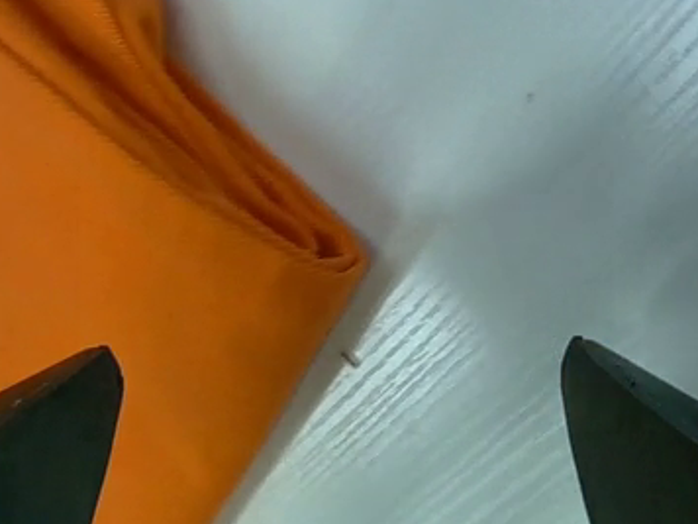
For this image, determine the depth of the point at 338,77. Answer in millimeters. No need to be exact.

Roughly 217 millimetres.

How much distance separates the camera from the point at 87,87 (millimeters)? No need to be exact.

It's about 217 millimetres away.

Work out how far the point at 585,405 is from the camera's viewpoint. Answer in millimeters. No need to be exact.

It's 135 millimetres away.

